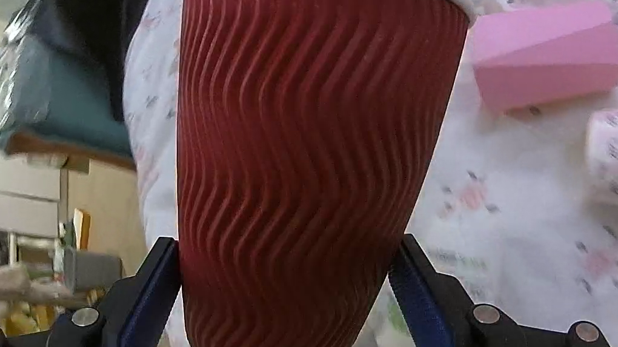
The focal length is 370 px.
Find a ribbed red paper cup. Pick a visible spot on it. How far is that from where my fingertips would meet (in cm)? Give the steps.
Where the fingertips would meet: at (287, 249), depth ≈ 12.9 cm
Ribbed red paper cup: at (318, 69), depth ≈ 7.5 cm
Ahead = object depth - fingertip depth = 7.5 - 12.9 = -5.4 cm
Right of the fingertips ≈ 0.6 cm
Down from the fingertips ≈ -5.2 cm
Total distance = √(ahead² + right² + down²) = √((-5.4)² + 0.6² + (-5.2)²) = 7.5 cm
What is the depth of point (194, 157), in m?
0.092
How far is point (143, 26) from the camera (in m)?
0.588
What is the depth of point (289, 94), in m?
0.077
